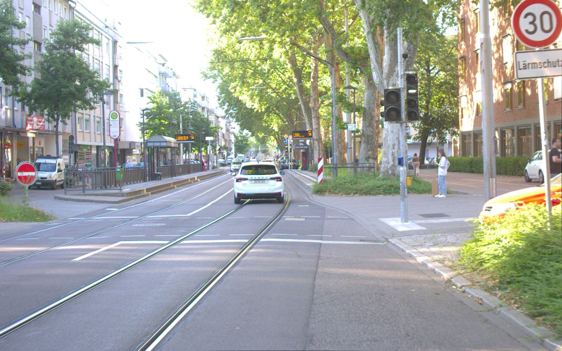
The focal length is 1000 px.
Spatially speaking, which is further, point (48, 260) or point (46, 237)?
point (46, 237)

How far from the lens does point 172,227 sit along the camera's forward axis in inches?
885

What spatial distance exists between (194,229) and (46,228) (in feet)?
12.4

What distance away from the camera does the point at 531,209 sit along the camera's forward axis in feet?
41.1

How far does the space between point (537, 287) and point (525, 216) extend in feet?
8.07

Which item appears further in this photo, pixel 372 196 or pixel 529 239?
pixel 372 196

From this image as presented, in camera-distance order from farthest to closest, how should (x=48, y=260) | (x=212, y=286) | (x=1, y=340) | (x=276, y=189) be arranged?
(x=276, y=189) → (x=48, y=260) → (x=212, y=286) → (x=1, y=340)

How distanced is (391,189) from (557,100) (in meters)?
23.8

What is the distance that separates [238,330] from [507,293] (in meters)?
3.62

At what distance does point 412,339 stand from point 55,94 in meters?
54.7

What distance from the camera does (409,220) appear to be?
76.2ft

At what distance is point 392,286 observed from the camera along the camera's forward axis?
12153mm

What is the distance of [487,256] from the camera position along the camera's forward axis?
12.7 m

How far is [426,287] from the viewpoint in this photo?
12179 mm

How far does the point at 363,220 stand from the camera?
2469 cm

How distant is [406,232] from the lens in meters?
20.7

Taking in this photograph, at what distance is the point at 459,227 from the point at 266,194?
12.9 meters

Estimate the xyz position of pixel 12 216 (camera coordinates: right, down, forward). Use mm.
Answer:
(-7071, 1172, 26628)

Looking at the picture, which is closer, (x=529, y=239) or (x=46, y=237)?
(x=529, y=239)

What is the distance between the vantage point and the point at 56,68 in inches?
2427

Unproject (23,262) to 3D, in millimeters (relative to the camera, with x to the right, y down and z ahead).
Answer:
(-3908, 1380, 15319)

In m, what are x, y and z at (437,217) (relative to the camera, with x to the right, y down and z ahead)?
(3.88, 1.12, 24.57)

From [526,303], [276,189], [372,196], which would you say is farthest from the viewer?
[372,196]
